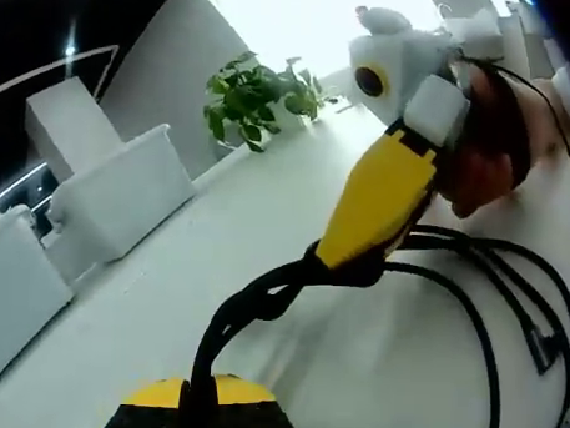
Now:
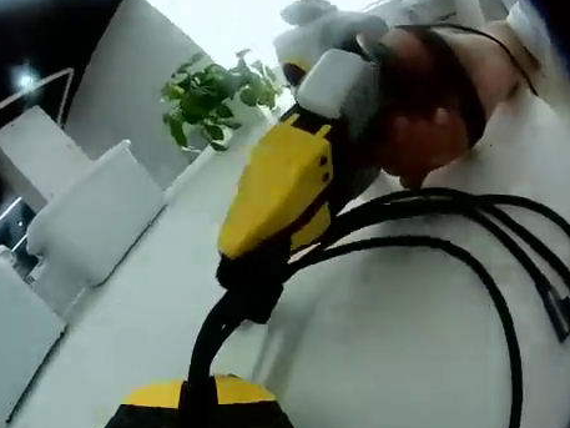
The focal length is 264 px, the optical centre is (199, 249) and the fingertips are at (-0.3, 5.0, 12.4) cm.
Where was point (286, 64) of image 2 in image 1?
[361, 69]
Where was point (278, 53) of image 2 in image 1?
[353, 57]
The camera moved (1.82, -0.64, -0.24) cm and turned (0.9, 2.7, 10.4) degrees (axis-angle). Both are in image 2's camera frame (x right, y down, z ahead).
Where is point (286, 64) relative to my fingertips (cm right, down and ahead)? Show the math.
Same point in image 1: (361, 69)
Lens distortion: too large to triangulate
Depth by eye ≈ 14.1 cm
Right of the camera ≈ 5.9 cm
Down from the camera ≈ -12.7 cm
Offset = (right, down, depth) - fingertips = (5.9, -12.7, 14.1) - (-0.3, 5.0, 12.4) = (6.2, -17.7, 1.7) cm
Is that point where the fingertips would close? no
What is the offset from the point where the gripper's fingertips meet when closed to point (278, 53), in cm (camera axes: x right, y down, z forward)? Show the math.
Same point in image 1: (353, 57)
Lens distortion: too large to triangulate
Depth by eye ≈ 14.0 cm
Right of the camera ≈ 5.5 cm
Down from the camera ≈ -13.7 cm
Offset = (right, down, depth) - fingertips = (5.5, -13.7, 14.0) - (-0.3, 5.0, 12.4) = (5.8, -18.7, 1.6) cm
Is that point where the fingertips would close? no
